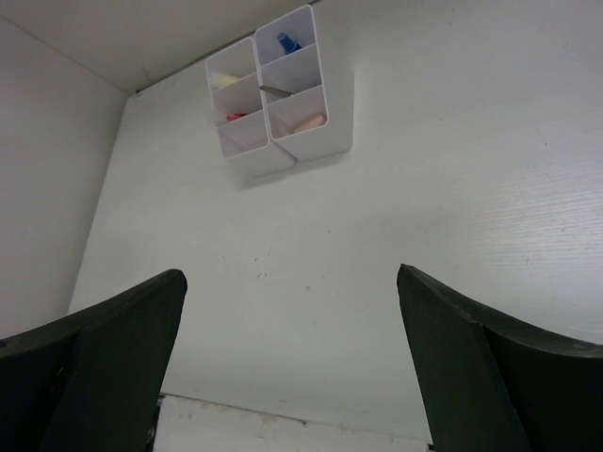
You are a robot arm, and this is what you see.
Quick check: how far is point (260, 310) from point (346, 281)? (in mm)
139
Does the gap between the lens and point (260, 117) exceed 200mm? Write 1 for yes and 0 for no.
1
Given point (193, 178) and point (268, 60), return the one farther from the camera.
point (193, 178)
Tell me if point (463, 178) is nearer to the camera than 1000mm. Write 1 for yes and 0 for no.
1
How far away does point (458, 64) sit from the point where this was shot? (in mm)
487
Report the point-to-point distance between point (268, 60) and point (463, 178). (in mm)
322
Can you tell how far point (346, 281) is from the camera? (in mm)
475
